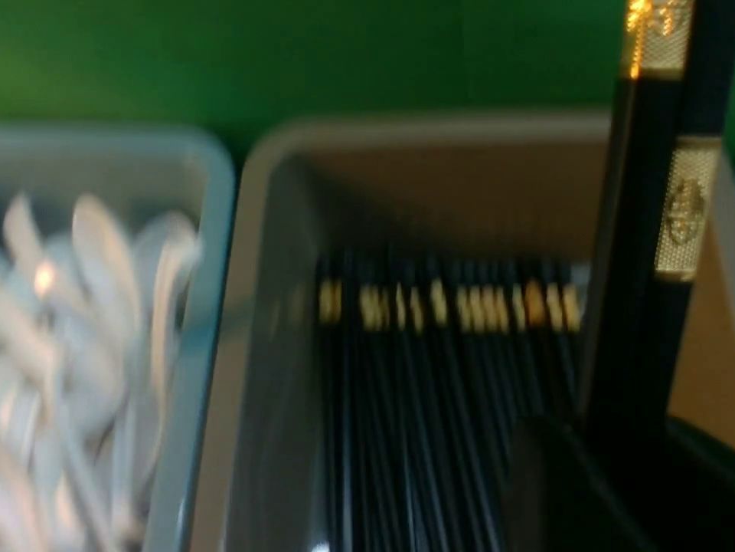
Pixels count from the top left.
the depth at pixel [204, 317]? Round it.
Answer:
Estimated at 30 centimeters.
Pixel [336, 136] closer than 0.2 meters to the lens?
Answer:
No
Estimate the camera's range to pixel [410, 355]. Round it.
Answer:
Looks like 37 centimeters.
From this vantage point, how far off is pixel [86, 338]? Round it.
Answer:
Roughly 32 centimeters.
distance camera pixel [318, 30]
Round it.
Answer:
Maybe 29 centimeters.
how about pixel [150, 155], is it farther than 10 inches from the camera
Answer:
Yes
